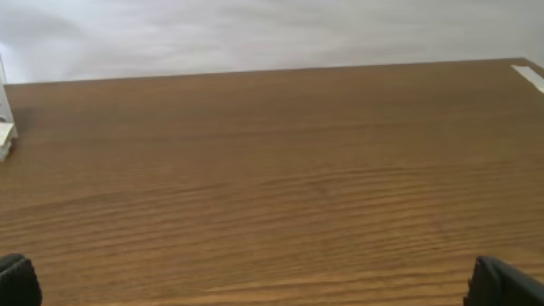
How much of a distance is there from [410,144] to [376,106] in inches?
3.56

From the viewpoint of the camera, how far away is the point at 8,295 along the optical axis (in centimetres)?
8.2

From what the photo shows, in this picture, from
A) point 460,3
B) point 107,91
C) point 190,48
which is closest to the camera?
point 107,91

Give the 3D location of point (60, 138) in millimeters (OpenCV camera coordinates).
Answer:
(-230, -16, 470)

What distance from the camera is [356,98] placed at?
0.585 meters

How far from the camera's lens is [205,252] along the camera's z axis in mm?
342

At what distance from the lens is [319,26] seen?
2.061 ft

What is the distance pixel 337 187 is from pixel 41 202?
0.875 feet

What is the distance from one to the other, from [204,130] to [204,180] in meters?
0.094

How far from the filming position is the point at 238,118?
1.724 feet

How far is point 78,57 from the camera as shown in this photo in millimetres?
582

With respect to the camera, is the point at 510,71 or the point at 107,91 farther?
the point at 510,71

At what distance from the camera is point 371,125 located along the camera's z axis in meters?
0.523

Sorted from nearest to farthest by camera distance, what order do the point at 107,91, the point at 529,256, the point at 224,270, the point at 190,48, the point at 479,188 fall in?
1. the point at 224,270
2. the point at 529,256
3. the point at 479,188
4. the point at 107,91
5. the point at 190,48

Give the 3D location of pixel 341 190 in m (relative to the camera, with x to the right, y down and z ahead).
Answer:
(0.064, 0.035, 0.417)

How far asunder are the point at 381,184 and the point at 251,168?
0.414ft

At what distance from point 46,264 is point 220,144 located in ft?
0.691

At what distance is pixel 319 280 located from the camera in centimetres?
32.4

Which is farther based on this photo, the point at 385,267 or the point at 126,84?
the point at 126,84

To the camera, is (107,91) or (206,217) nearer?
(206,217)

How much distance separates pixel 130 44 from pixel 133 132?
162mm

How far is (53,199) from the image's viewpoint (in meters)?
0.384

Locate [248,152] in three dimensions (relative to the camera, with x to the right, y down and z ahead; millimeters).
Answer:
(-25, -1, 464)
